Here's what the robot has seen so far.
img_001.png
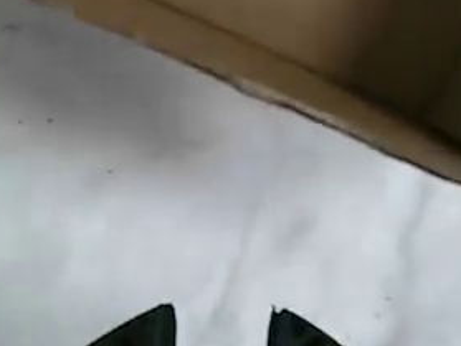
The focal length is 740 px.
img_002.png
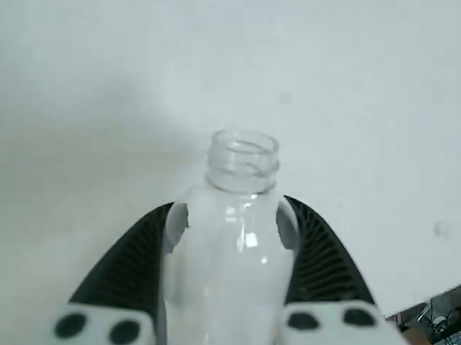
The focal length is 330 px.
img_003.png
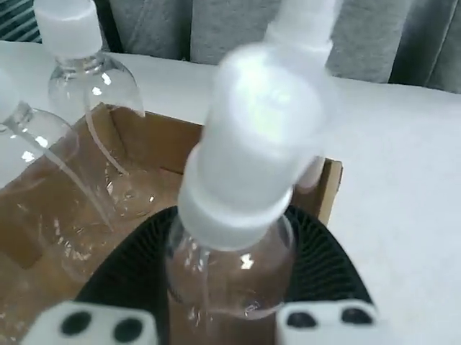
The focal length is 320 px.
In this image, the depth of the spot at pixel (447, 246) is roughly twenty-one centimetres.
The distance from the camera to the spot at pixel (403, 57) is thirty-one centimetres.
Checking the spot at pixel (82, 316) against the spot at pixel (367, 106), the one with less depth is the spot at pixel (82, 316).
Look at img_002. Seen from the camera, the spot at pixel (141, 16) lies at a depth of thirteen centimetres.
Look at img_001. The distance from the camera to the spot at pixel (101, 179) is sixteen centimetres.
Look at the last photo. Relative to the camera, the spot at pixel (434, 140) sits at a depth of twenty-eight centimetres.
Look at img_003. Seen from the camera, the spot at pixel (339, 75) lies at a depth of thirty-two centimetres.
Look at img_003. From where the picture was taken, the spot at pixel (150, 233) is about eleven centimetres away.
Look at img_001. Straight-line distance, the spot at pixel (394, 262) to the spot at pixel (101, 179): seven centimetres.
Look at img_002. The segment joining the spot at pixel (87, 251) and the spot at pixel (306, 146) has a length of twelve centimetres.
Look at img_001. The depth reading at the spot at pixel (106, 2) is thirteen centimetres.
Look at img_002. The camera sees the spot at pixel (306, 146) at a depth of seventeen centimetres.
